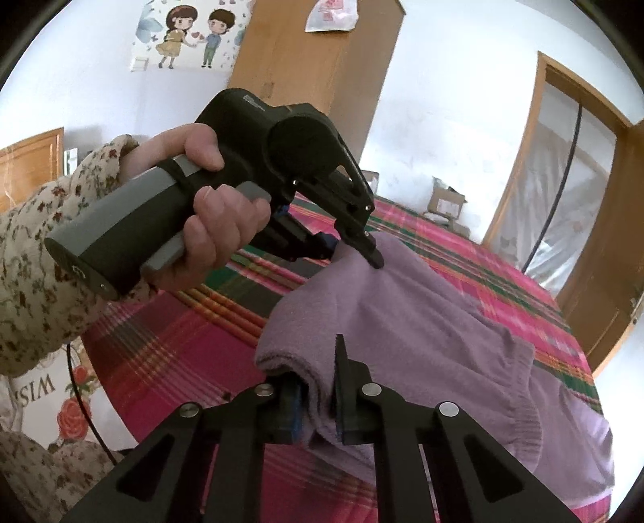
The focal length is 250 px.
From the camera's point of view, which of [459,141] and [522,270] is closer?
[459,141]

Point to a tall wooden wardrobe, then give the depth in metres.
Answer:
(314,77), 0.930 metres

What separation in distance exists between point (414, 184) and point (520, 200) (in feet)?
2.699

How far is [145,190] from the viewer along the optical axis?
7.7 centimetres

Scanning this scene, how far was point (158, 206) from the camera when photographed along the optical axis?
0.265ft

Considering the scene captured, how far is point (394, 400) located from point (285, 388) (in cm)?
3.5

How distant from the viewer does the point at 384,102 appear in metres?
1.301

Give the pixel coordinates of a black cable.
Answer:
(79, 399)

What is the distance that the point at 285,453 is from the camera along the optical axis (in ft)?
0.360

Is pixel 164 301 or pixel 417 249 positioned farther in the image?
pixel 417 249

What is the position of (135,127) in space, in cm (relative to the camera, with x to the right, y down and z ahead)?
(-103.1, -82.9, 89.8)

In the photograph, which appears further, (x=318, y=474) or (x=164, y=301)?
(x=164, y=301)

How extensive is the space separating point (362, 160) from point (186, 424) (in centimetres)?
174.8

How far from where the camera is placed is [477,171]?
1172mm

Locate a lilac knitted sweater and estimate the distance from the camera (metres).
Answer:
(423,322), 0.166 metres

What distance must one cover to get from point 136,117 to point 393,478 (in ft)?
5.289

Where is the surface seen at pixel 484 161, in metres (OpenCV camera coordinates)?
(0.969, -0.683, 1.125)

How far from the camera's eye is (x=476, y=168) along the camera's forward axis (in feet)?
3.833

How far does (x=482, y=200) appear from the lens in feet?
3.989

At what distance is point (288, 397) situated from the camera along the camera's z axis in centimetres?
7.3
